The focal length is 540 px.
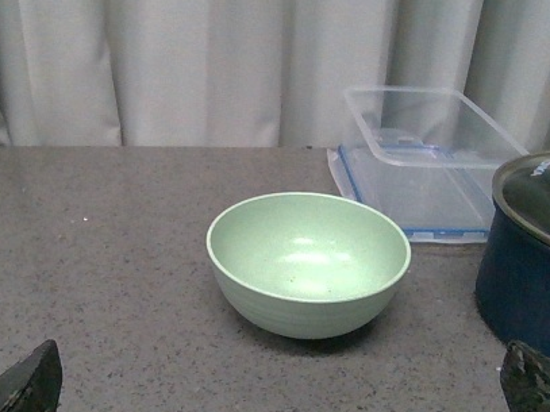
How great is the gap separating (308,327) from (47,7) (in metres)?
0.462

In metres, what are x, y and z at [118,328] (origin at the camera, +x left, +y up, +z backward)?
(0.110, -0.087, -0.367)

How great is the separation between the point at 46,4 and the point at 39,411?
23.12 inches

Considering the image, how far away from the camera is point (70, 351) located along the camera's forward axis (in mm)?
346

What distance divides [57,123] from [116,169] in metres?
0.113

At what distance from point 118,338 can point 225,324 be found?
2.94 inches

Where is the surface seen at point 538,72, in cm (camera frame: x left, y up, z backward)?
(-30.6, 15.5, -66.3)

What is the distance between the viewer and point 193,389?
322mm

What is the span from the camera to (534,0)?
63.2cm

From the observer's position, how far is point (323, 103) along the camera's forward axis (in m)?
0.659

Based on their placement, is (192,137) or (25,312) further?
(192,137)

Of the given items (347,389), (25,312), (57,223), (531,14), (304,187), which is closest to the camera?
(347,389)

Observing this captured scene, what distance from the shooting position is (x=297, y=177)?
0.597 meters

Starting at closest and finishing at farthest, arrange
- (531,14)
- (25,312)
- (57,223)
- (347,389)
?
(347,389) < (25,312) < (57,223) < (531,14)

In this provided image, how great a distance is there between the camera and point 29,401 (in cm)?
8.1

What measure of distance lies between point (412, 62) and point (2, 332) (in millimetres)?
540

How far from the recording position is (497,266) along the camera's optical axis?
375 mm

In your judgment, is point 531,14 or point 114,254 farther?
point 531,14

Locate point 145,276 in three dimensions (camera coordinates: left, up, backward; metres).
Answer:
(0.104, -0.056, -0.423)

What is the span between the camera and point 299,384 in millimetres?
332

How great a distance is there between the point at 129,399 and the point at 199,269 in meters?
0.140

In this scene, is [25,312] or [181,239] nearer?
[25,312]

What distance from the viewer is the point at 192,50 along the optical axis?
1.999ft
